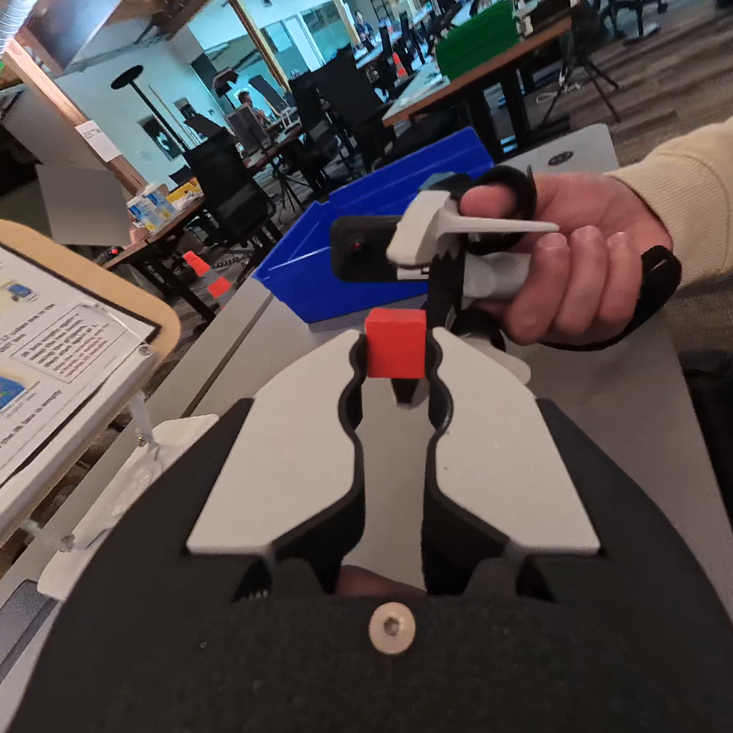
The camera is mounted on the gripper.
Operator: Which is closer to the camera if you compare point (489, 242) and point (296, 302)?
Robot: point (489, 242)
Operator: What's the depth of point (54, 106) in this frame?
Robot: roughly 189.9 in
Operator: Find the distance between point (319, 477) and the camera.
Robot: roughly 3.0 in
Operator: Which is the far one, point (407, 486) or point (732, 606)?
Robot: point (407, 486)
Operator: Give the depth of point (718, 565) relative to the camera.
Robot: roughly 6.5 in
